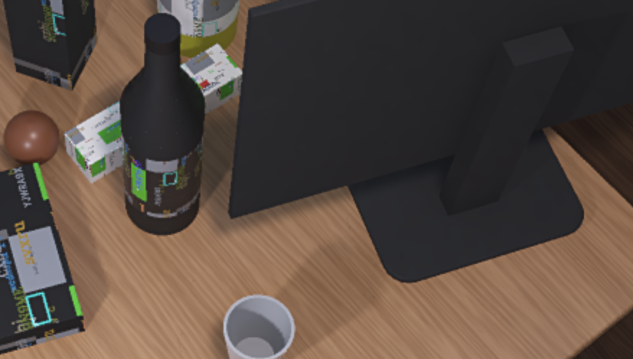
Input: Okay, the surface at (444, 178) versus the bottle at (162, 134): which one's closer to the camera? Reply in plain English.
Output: Of the surface at (444, 178) and the bottle at (162, 134), nearest the camera position is the bottle at (162, 134).
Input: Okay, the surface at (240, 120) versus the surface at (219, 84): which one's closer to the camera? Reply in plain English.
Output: Of the surface at (240, 120) and the surface at (219, 84), nearest the camera position is the surface at (240, 120).
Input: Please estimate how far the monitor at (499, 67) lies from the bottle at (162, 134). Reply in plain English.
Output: From the monitor at (499, 67) to the bottle at (162, 134) it is 29.3 centimeters.
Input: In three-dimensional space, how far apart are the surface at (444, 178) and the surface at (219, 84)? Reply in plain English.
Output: As the crow flies, the surface at (444, 178) to the surface at (219, 84) is 25.1 centimeters.
